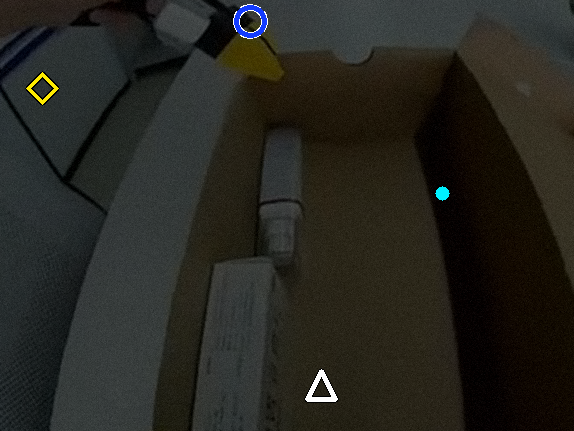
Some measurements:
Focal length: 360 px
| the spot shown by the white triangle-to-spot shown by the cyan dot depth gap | 2.8 inches |
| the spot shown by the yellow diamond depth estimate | 57.3 inches |
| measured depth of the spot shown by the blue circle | 9.7 inches |
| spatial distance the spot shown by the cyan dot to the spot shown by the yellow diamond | 75.7 inches |
